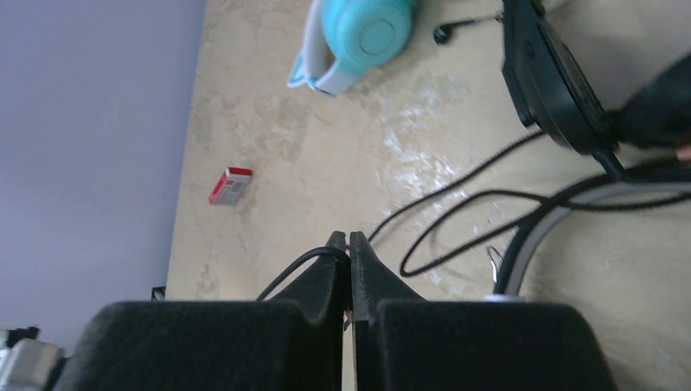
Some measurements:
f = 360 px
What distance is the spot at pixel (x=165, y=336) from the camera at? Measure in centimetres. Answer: Its depth is about 3 centimetres.
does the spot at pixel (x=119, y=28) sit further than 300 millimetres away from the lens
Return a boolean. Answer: True
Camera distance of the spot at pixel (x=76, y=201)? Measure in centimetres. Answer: Close to 67 centimetres.
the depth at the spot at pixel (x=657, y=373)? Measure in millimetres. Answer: It's roughly 210 millimetres from the lens.
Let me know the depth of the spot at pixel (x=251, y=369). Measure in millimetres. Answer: I'd estimate 30 millimetres.
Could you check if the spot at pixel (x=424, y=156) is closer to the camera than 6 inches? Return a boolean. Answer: False
